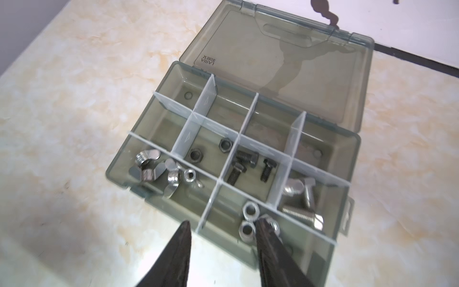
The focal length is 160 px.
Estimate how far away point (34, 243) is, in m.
0.25
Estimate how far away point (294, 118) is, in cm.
24.5
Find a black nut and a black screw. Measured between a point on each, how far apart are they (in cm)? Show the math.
Black nut: at (225, 146), depth ~ 26.4 cm
Black screw: at (270, 162), depth ~ 23.9 cm
Difference in the image plane ~ 7.0 cm
Depth difference = 26.4 - 23.9 = 2.5 cm
Total distance = sqrt(difference in the image plane**2 + depth difference**2) = sqrt(7.0**2 + 2.5**2) = 7.4 cm
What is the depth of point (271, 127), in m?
0.27
